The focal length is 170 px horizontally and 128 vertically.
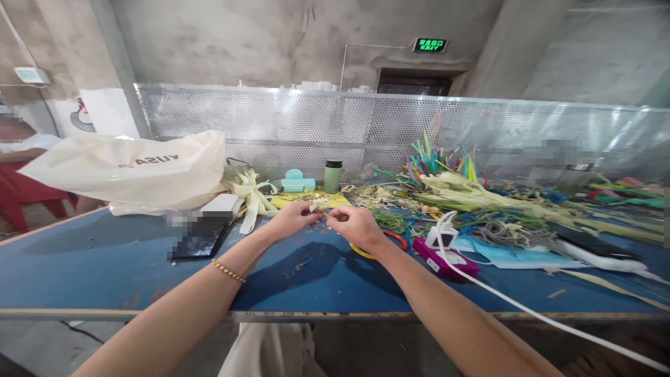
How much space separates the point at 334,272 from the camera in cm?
30.7

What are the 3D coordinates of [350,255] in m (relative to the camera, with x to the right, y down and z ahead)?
(0.029, 0.178, 0.357)

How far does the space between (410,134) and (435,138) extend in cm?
10.7

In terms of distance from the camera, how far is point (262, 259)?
313 millimetres

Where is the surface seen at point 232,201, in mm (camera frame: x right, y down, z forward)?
(-296, 49, 456)

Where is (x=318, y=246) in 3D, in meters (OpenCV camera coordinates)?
(-0.039, 0.166, 0.372)

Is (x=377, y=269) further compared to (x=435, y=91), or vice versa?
(x=435, y=91)

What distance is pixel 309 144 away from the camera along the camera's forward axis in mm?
711

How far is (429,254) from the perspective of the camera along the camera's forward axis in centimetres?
36.2

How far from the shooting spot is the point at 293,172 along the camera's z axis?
2.451 ft

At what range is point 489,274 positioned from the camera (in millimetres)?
358

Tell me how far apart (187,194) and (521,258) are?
2.594 feet

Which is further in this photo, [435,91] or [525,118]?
[435,91]

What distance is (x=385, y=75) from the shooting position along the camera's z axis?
2.152 m

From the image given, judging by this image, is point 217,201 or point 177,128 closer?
point 217,201

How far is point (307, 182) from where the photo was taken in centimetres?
72.7

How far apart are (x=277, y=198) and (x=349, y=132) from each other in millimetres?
477

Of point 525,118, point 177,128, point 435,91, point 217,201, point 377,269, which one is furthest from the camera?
point 435,91

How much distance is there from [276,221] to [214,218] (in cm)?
27.7

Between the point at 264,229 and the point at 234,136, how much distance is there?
1.983 ft

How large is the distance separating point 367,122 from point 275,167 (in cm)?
46.6

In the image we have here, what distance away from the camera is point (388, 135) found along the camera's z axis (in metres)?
0.776

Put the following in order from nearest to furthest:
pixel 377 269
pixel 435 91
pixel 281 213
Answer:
pixel 281 213 < pixel 377 269 < pixel 435 91
